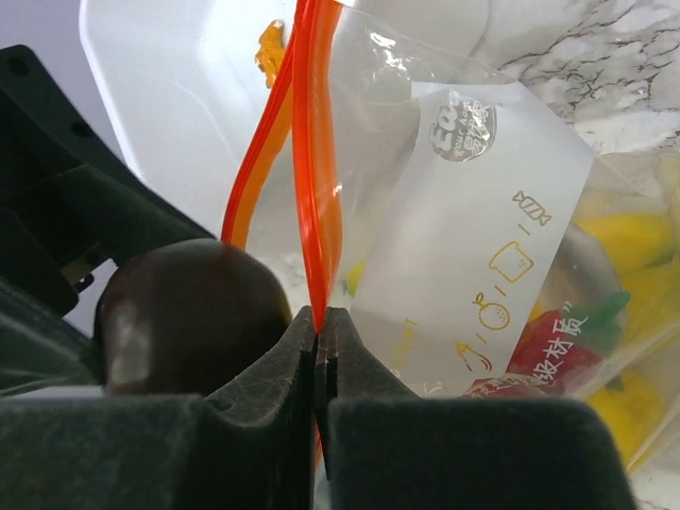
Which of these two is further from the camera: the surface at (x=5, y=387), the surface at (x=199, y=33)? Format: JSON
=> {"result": "surface at (x=199, y=33)"}
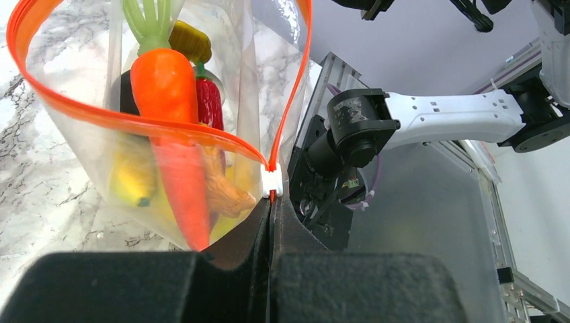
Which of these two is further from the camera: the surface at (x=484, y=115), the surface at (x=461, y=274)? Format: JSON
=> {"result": "surface at (x=461, y=274)"}
